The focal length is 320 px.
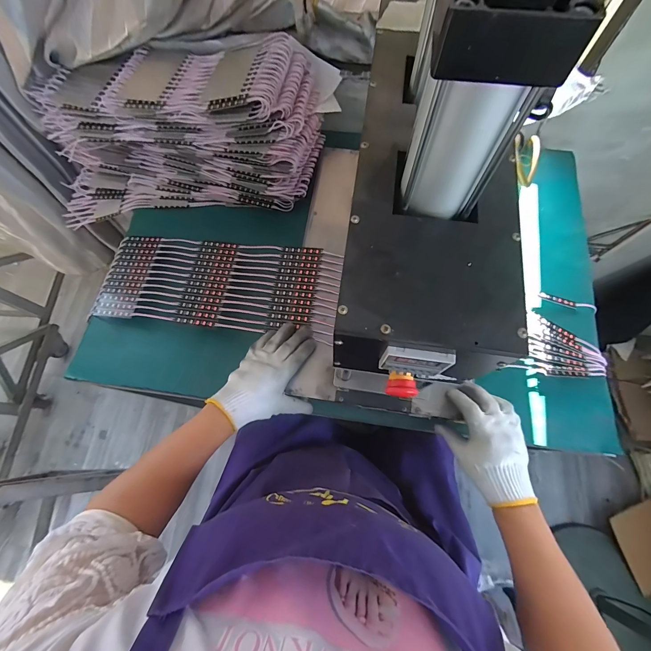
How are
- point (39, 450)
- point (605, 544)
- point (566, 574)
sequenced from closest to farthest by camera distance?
point (566, 574) → point (605, 544) → point (39, 450)

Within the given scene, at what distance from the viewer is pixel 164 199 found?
2.228 ft

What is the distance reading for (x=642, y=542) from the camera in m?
1.07

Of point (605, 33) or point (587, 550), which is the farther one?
point (587, 550)

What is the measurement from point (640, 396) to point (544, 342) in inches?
40.76

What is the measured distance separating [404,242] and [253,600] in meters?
0.27

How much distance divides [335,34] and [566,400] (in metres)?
0.79

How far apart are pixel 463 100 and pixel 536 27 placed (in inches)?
1.73

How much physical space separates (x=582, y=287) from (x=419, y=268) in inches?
22.15

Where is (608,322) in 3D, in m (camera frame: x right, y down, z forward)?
(1.048, -0.011, 1.186)

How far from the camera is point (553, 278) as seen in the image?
0.62 m

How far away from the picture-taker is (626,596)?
982 mm

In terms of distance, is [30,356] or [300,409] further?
[30,356]

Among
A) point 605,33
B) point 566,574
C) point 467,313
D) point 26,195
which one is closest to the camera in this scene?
point 467,313

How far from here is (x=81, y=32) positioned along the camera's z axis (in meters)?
0.56

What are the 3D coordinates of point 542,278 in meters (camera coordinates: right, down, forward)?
(0.420, -0.090, 0.621)

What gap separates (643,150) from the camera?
74.7 centimetres

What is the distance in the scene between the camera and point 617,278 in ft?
3.63

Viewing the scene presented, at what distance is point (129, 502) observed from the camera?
1.196ft

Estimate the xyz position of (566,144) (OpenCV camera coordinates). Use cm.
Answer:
(57.1, -42.9, 75.8)

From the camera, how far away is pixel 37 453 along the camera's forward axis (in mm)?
1154

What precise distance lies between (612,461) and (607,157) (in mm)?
1016

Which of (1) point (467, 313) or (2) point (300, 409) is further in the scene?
(2) point (300, 409)
